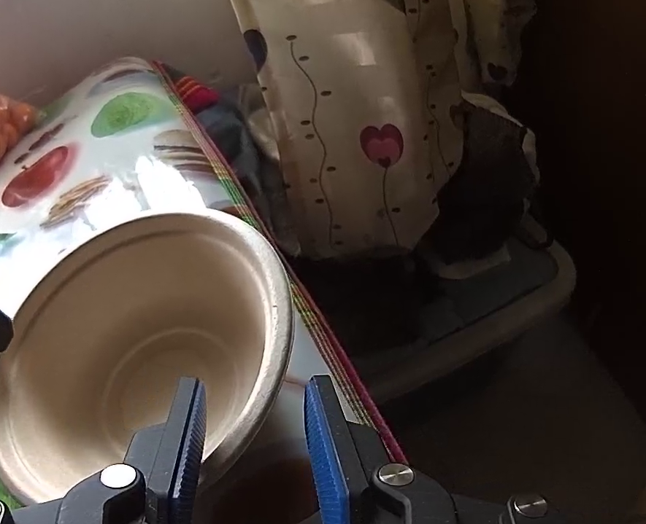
Which is further off, the spot at 190,264 or the spot at 555,159?
the spot at 555,159
Looking at this photo, what's the depth of the spot at 380,465 in metres?
about 0.084 m
What's the front-to-back distance from the spot at 57,207 to the spot at 598,437, relative to the camera in metres?
about 0.399 m
